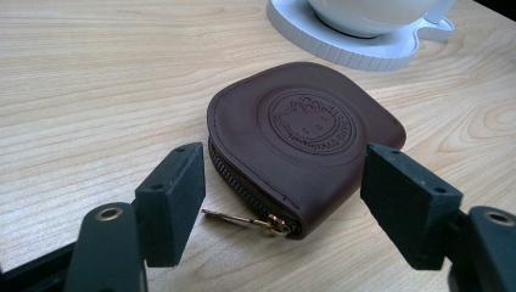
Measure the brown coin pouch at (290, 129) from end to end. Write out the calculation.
Physical size: about 8.6 cm
Edges: (243, 80), (351, 192)
Size in pixels = sqrt((351 - 243)^2 + (192 - 80)^2) = 156 px
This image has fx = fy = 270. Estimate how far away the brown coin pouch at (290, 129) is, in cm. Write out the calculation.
Depth = focal length * physical size / size in pixels = 270 * 8.6 / 156 = 14.9 cm
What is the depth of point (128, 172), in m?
0.132
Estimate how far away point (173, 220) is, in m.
0.069
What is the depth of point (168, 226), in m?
0.068
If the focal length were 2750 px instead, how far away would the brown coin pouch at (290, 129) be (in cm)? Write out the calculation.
Depth = focal length * physical size / size in pixels = 2750 * 8.6 / 156 = 151.6 cm
